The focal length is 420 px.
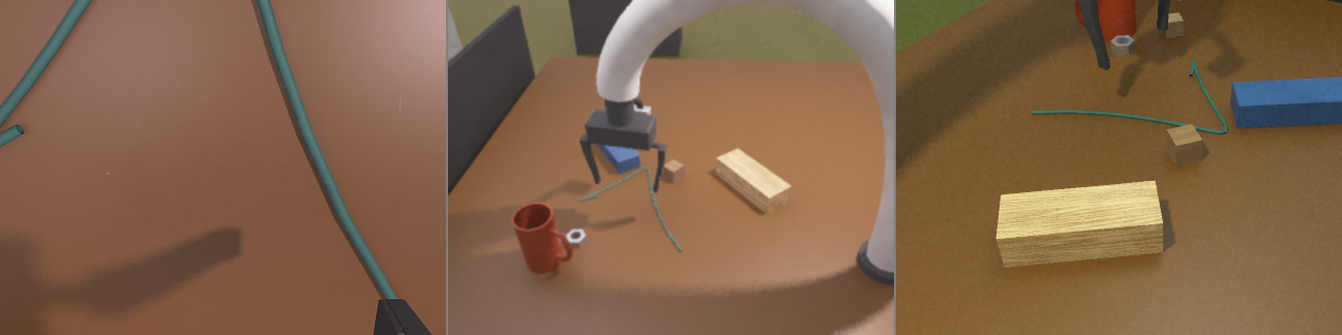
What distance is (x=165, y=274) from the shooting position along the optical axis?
7.90 inches

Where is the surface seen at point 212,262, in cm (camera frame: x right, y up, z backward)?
(-0.5, -4.4, -19.8)

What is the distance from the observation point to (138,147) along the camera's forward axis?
7.17 inches

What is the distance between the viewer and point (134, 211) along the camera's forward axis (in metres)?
0.191

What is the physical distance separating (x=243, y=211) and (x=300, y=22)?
0.277 feet

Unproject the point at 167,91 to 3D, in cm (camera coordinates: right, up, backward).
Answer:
(-2.3, 3.2, -17.4)

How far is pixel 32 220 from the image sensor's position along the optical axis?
0.195 metres

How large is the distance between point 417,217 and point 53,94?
0.550 feet

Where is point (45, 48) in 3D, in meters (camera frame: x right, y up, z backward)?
(-0.071, 0.048, -0.166)

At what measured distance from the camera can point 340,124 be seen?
0.578ft

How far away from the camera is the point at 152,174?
186 millimetres

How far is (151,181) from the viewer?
0.613ft

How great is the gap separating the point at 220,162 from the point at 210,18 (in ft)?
0.198

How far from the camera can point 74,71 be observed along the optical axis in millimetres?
173

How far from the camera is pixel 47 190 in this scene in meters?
0.190
